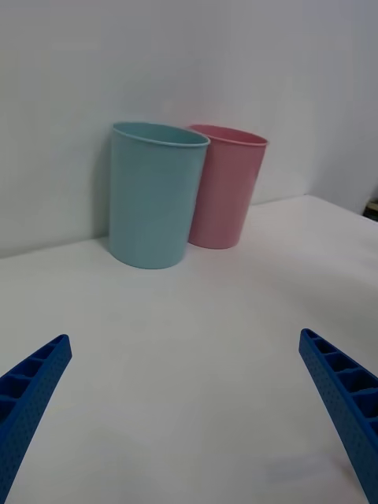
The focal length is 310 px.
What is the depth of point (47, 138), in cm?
48.0
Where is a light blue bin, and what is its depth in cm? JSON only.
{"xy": [155, 195], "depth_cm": 48.3}
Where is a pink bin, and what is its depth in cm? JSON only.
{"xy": [227, 185], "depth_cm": 58.8}
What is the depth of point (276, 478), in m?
0.290
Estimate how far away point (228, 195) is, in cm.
59.9
